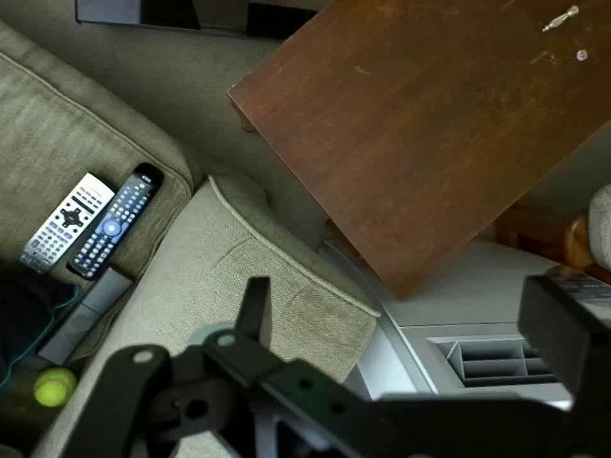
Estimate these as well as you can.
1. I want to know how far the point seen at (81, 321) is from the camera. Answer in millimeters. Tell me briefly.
778 millimeters.
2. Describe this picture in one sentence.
A black gripper is seen from above over a beige sofa holding remote controls and a yellow-green ball, next to a brown wooden table and a grey plastic object with an open compartment.
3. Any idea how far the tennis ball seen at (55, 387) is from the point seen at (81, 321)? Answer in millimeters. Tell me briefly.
Somewhere around 109 millimeters.
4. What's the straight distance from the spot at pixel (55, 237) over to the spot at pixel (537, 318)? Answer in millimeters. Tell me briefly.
Just about 764 millimeters.
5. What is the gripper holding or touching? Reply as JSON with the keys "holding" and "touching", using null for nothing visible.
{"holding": null, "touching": null}
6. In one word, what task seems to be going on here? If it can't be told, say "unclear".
Unclear
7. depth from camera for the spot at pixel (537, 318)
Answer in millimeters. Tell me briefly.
That's 147 millimeters.
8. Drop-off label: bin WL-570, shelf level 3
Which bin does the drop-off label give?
Bin WL-570
